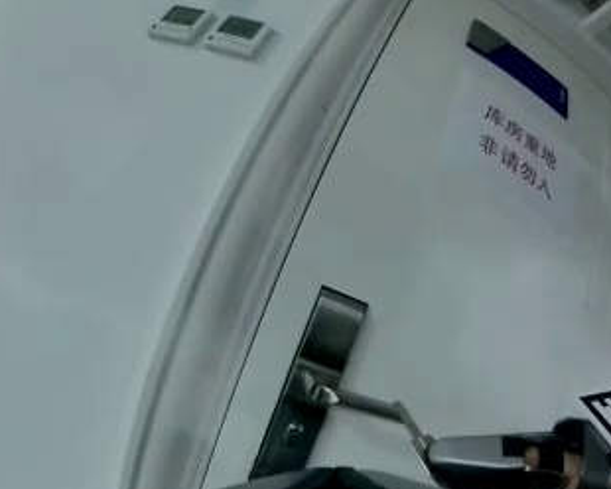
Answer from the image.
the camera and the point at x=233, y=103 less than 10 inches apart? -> Nope.
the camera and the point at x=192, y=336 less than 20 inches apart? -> Yep.
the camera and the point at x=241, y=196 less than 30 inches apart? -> Yep.
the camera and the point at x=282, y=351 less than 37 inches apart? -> Yep.
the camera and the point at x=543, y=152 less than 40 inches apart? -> Yep.
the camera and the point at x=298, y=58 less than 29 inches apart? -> Yep.
